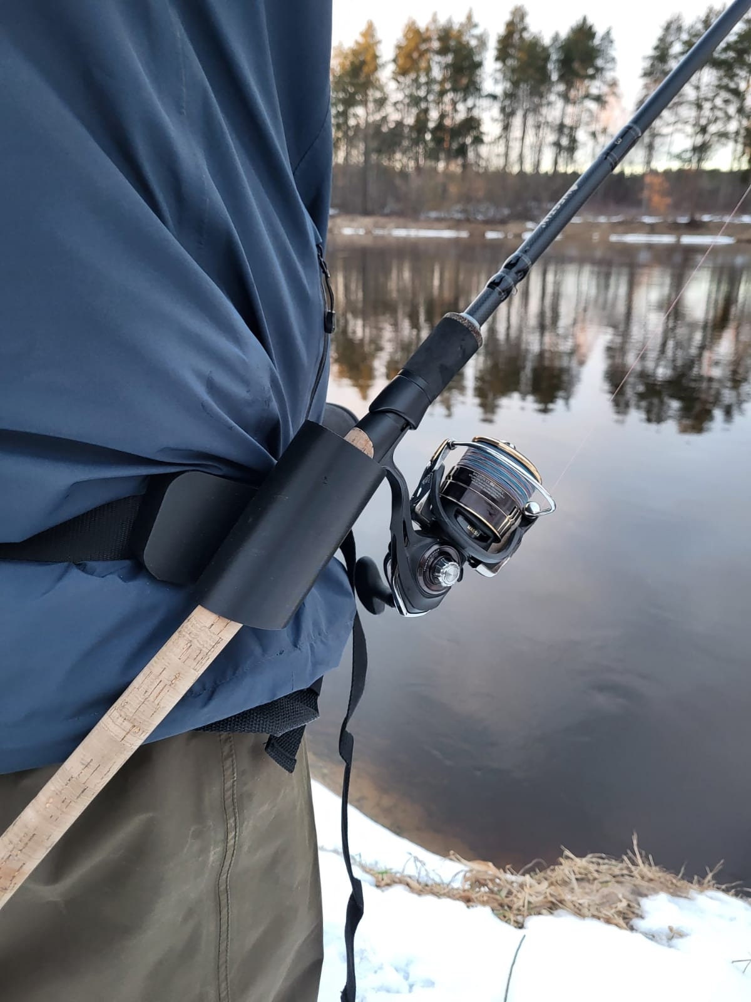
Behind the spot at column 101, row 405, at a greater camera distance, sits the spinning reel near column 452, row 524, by 19 cm.
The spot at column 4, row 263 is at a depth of 33 cm.
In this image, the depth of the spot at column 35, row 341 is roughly 33 cm.
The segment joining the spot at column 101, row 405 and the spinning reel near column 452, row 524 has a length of 25 cm.
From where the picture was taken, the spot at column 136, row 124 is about 34 cm away.
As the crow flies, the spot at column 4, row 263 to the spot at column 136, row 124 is 7 cm.
